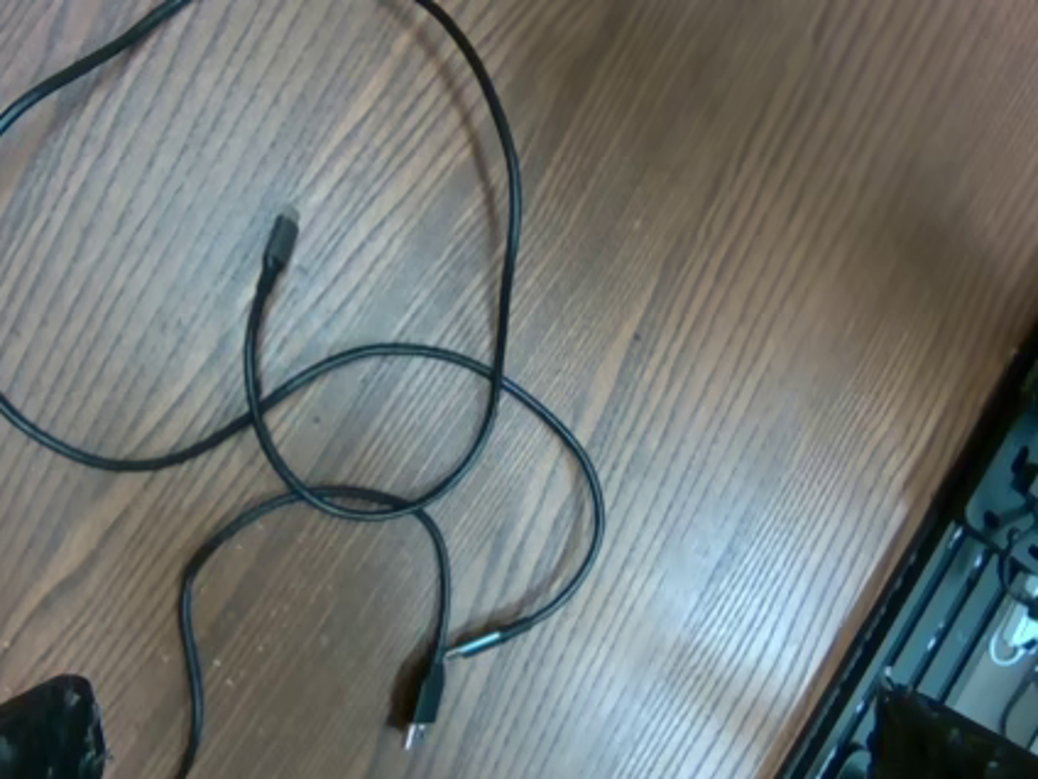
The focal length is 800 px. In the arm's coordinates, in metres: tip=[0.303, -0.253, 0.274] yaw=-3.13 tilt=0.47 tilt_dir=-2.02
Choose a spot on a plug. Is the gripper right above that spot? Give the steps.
Plug: at (422, 711)
Spot straight below the gripper: (363, 492)
Gap right in the picture ≈ 0.026 m
Gap up in the picture ≈ -0.102 m
Picture right, in the arm's axes = (cos(yaw), sin(yaw)) = (cos(-3.13), sin(-3.13)) = (-1.000, -0.012)
Picture up, in the arm's axes = (-sin(yaw), cos(yaw)) = (0.012, -1.000)
Move = gap right · picture right + gap up · picture up = 0.026 · (-1.000, -0.012) + (-0.102) · (0.012, -1.000) = (-0.027, 0.102) m
Goal = tip + move = (0.303, -0.253) + (-0.027, 0.102) = (0.276, -0.151) m
Length of the move = √((-0.027)² + 0.102²) = 0.106 m
Lined up (within 0.02 m)? 0.106 ≥ 0.02, so no
